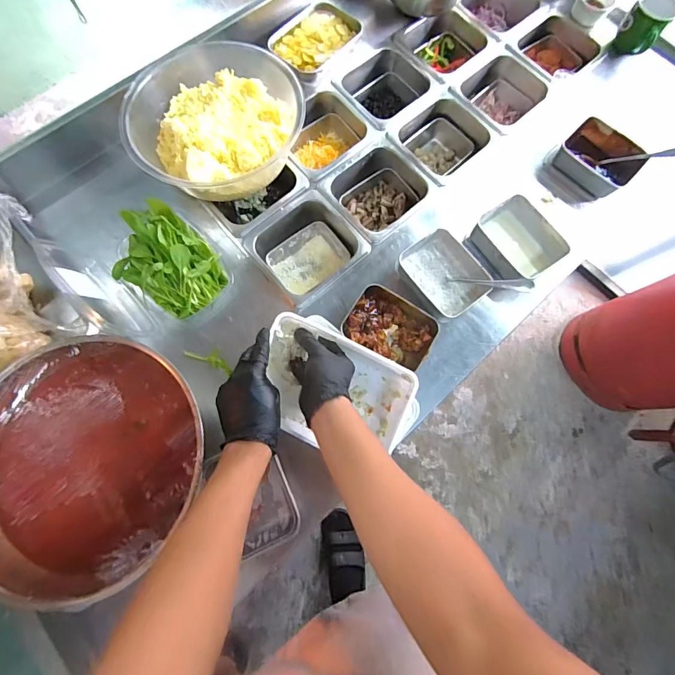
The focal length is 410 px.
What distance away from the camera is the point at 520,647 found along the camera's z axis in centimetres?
33.7

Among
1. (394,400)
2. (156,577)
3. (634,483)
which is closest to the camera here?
(156,577)

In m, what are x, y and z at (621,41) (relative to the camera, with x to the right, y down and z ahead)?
(0.587, -0.616, 0.799)

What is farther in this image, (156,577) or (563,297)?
(563,297)

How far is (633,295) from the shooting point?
1.203m

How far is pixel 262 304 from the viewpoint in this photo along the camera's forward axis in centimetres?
67.7

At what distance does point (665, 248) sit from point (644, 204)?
0.532ft

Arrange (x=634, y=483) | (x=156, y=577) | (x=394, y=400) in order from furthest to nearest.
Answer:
(x=634, y=483)
(x=394, y=400)
(x=156, y=577)

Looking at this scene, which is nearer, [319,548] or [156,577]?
[156,577]

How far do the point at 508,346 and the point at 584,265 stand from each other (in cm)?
45.0

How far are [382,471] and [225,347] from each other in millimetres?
328

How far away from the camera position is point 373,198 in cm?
80.1

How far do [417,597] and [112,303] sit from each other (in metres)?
0.577

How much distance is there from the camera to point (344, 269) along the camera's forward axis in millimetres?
703

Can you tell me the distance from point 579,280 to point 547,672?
5.094 ft

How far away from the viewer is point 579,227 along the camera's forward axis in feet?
5.065

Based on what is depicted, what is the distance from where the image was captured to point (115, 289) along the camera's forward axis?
0.647 metres

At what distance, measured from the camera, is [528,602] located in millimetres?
1375

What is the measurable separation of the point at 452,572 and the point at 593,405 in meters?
1.370

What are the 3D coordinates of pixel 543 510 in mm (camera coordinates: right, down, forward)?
(675, 555, 1457)

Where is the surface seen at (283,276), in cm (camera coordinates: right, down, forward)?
(-10.6, -12.5, 77.9)

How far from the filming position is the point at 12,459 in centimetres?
52.9

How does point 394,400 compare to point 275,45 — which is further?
point 275,45
